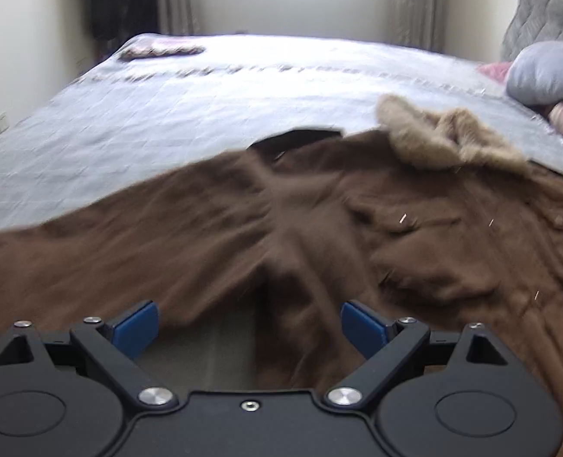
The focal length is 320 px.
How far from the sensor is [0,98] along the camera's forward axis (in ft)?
3.194

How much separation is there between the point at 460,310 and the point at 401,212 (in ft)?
0.387

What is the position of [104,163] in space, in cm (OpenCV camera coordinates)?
(-23.9, -9.0, 38.7)

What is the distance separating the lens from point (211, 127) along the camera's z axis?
480mm

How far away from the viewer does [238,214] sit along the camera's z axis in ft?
0.950

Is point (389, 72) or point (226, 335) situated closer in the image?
point (226, 335)

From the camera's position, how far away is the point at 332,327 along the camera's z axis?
0.668 feet

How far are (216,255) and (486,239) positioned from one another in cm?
28.2

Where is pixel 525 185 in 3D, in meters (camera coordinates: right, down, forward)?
(0.388, -0.067, 0.399)

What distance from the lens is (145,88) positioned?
669 mm

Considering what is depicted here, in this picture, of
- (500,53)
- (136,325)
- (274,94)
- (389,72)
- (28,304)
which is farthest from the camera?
(500,53)

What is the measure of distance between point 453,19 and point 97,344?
9.745ft

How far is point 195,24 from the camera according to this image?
1956 millimetres

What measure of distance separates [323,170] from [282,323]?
0.727ft

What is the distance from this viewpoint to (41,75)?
4.113ft

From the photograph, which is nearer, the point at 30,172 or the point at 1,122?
the point at 30,172

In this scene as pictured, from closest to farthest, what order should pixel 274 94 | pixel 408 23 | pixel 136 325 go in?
pixel 136 325
pixel 274 94
pixel 408 23

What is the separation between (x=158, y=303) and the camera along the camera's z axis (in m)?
0.207

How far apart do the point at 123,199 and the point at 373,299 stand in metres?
0.255

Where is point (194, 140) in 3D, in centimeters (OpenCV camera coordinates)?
(-12.4, -12.8, 44.3)

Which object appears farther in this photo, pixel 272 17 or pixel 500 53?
pixel 272 17

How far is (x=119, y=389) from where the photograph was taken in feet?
0.196

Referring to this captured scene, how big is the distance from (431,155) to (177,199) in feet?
1.039
